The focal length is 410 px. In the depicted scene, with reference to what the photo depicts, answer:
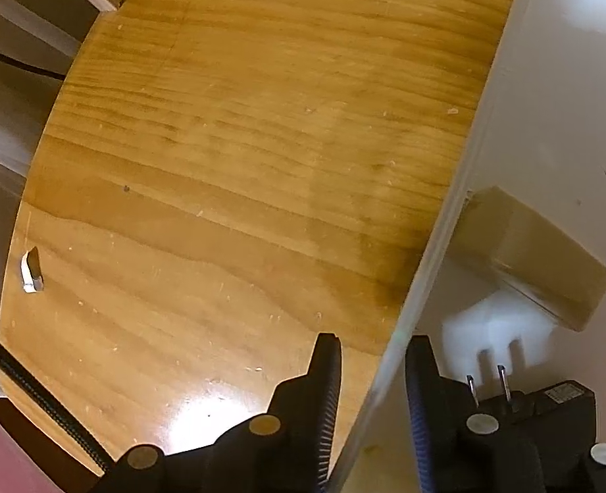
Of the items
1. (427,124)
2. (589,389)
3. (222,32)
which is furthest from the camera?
(222,32)

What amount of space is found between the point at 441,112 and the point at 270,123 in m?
0.089

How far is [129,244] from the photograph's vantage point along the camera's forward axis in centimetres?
21.8

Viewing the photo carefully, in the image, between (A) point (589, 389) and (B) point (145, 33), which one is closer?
(A) point (589, 389)

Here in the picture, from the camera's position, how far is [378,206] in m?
0.190

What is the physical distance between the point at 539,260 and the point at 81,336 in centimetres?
25.4

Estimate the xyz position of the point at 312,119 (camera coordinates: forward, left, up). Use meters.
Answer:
(0.199, -0.004, 0.065)

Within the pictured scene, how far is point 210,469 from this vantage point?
0.220 feet

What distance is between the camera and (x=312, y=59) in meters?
0.201

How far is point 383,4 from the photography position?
19.4 cm

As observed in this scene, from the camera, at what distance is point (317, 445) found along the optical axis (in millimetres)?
78

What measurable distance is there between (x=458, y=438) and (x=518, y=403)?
0.307ft

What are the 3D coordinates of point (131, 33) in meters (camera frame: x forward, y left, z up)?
(0.227, 0.121, 0.140)

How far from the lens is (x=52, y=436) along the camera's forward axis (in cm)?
22.4

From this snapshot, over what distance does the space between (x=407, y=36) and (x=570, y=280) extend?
149 millimetres

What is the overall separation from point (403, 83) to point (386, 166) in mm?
46

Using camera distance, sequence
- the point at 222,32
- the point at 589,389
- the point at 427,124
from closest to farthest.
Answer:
1. the point at 589,389
2. the point at 427,124
3. the point at 222,32

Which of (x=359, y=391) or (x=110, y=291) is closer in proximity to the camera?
(x=359, y=391)

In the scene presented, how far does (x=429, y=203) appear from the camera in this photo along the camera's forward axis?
186 mm

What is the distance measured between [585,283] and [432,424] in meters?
0.108

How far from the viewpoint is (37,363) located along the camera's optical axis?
0.231 m

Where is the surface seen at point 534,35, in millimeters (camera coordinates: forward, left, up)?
(156, -111, 107)
